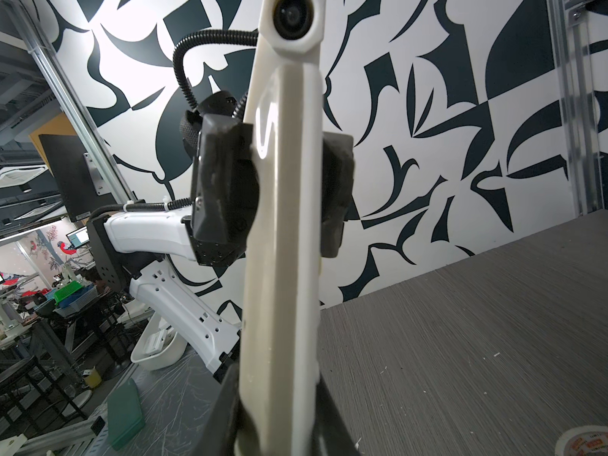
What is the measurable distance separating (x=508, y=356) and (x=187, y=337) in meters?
0.483

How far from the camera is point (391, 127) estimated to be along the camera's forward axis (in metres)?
0.635

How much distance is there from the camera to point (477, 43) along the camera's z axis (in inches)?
23.31

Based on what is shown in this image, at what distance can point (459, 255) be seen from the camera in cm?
71.8

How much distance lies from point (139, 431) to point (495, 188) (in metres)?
0.971

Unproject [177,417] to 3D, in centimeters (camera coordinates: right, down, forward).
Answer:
(-27.4, 38.3, 51.3)

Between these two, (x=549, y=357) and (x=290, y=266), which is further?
(x=549, y=357)

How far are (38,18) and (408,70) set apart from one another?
872 millimetres

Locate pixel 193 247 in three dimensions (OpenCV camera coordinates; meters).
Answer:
(-0.136, 0.023, 0.298)

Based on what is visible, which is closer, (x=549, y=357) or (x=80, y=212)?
(x=549, y=357)

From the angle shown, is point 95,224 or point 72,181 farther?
point 72,181

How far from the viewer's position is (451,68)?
23.77 inches

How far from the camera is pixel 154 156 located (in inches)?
24.68

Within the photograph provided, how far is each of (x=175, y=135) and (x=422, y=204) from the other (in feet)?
2.113

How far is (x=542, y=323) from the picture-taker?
1.443 feet

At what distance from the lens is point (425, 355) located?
459 millimetres

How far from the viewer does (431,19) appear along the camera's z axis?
577 mm

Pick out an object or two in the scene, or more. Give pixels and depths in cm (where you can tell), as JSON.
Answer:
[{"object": "remote control", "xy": [283, 237], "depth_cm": 6.4}, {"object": "tape roll", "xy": [602, 440]}]
